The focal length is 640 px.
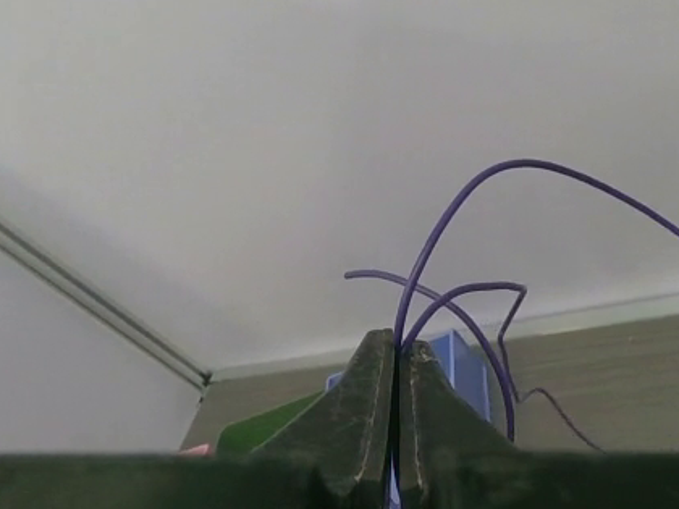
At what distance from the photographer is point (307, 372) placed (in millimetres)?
889

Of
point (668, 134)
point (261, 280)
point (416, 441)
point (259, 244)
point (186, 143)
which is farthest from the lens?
point (261, 280)

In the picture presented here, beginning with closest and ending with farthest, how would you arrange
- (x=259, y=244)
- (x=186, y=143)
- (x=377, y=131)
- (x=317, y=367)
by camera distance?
(x=377, y=131) → (x=186, y=143) → (x=259, y=244) → (x=317, y=367)

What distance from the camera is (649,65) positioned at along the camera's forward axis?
0.44 metres

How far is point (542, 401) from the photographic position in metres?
0.61

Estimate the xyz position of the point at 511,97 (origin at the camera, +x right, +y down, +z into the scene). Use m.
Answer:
(0.139, -0.126, 0.503)

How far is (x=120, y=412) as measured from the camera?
3.209ft

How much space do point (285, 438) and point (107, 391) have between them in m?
0.96

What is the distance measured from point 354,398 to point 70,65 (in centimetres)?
62.6

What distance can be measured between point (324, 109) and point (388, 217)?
0.454ft

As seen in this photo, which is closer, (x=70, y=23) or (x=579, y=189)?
(x=579, y=189)

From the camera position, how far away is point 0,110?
28.40 inches

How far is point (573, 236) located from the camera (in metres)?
0.59

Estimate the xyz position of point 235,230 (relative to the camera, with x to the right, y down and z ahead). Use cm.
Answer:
(-11.9, -2.7, 75.7)

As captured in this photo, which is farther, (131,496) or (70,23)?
(70,23)

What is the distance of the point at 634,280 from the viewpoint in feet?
2.01

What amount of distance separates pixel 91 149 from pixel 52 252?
0.870ft

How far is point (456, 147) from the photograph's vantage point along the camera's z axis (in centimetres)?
56.0

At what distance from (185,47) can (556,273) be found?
1.369ft

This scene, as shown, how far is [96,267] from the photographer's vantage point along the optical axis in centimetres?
92.1

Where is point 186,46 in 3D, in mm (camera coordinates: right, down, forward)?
(-131, -180, 572)

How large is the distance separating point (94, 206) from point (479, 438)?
0.79 m

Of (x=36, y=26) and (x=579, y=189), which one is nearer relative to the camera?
(x=579, y=189)
